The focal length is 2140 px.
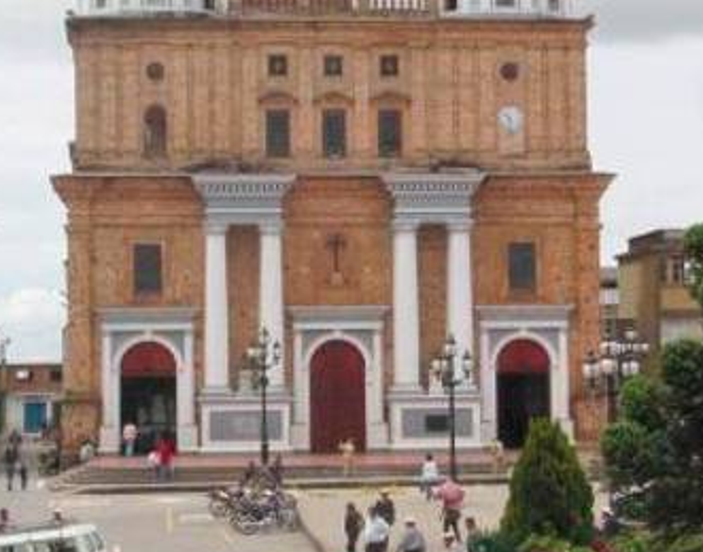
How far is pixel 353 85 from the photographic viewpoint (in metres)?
74.4

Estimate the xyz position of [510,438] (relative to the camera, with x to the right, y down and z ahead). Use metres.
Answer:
(5.42, 5.54, 72.89)

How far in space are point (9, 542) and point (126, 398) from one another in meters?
37.9

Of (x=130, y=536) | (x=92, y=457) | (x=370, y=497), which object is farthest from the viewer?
(x=92, y=457)

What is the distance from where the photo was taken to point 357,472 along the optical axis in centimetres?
6600

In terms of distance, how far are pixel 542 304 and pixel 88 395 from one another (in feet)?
51.2

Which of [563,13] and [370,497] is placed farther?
[563,13]

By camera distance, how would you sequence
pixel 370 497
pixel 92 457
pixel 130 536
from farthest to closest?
pixel 92 457, pixel 370 497, pixel 130 536

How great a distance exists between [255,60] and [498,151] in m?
8.94

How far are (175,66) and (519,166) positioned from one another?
40.4 ft

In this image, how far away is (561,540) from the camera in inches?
1305

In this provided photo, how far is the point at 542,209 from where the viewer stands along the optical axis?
7388cm

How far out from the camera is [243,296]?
73097 mm

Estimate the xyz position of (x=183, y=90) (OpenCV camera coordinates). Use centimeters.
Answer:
(-573, -636, 7396)

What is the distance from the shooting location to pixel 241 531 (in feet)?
163

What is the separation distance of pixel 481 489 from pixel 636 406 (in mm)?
38446

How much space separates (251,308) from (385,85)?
9083 mm

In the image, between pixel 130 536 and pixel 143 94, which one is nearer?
pixel 130 536

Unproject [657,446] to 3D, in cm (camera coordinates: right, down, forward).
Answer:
(324, 181, 2260)

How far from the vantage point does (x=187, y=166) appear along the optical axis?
73305mm

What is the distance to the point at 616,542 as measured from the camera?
109 ft

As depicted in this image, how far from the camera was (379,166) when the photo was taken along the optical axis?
73.8 meters

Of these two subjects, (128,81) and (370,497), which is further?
(128,81)
